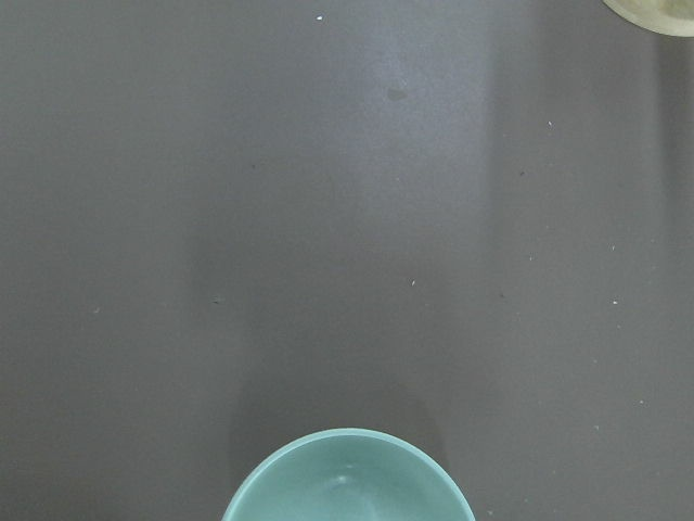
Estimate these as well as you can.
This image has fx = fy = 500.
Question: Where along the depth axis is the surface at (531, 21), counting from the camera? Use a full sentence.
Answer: The camera is separated from the surface at (531, 21) by 0.37 m.

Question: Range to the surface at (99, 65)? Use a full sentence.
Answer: The surface at (99, 65) appears at a camera distance of 0.36 m.

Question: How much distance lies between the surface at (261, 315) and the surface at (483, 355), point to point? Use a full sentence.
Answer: The direct distance between the surface at (261, 315) and the surface at (483, 355) works out to 0.15 m.

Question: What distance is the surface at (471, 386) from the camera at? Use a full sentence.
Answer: From where the picture was taken, the surface at (471, 386) is about 0.32 m away.

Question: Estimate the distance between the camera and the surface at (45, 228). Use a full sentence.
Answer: The depth of the surface at (45, 228) is 0.33 m.

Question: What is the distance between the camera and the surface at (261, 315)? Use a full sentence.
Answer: Measured from the camera, the surface at (261, 315) is 0.33 m away.

